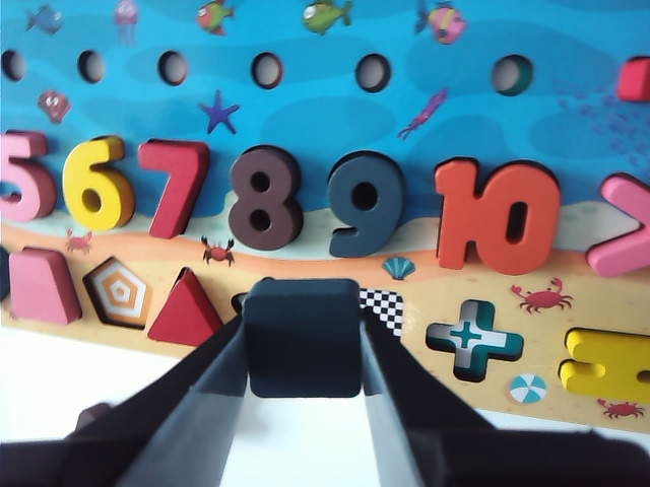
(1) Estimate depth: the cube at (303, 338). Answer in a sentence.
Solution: The cube at (303, 338) sits about 4.5 inches away.
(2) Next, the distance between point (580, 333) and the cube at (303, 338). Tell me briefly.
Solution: Estimated: 5.1 inches.
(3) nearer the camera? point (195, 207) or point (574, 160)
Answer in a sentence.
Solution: Point (574, 160) is closer to the camera.
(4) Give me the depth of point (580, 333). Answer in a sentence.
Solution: Point (580, 333) sits about 7.4 inches away.
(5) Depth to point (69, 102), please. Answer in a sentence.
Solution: Point (69, 102) sits about 8.5 inches away.
